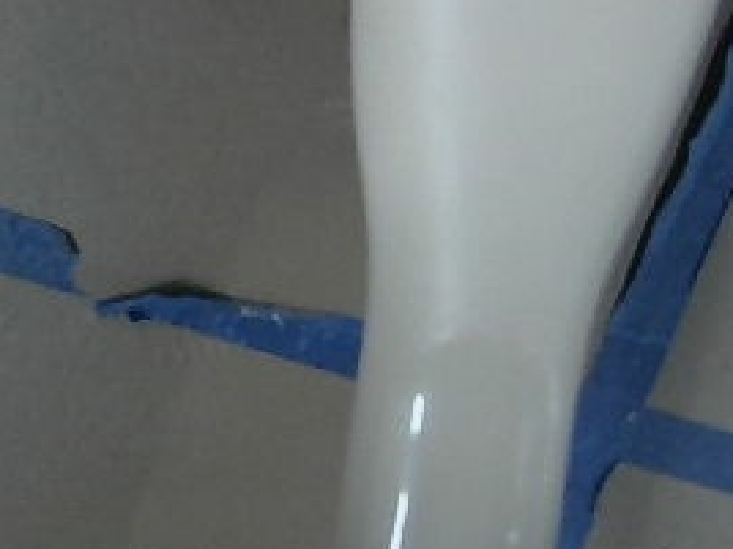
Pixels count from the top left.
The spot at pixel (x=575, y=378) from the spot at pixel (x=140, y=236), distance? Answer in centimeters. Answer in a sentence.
Between the spot at pixel (x=575, y=378) and the spot at pixel (x=140, y=236), the distance is 8cm.
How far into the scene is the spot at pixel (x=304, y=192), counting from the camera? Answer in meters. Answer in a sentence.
From the viewpoint of this photo, the spot at pixel (x=304, y=192) is 0.19m away.
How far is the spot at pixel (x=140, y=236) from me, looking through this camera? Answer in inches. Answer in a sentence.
The distance between the lens and the spot at pixel (x=140, y=236) is 7in.
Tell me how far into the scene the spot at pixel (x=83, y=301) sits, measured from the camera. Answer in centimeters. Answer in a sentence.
The estimated depth of the spot at pixel (x=83, y=301) from the camera is 19cm.
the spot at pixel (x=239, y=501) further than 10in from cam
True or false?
false
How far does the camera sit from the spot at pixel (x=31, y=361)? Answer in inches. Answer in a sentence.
The z-distance from the camera to the spot at pixel (x=31, y=361) is 8in.
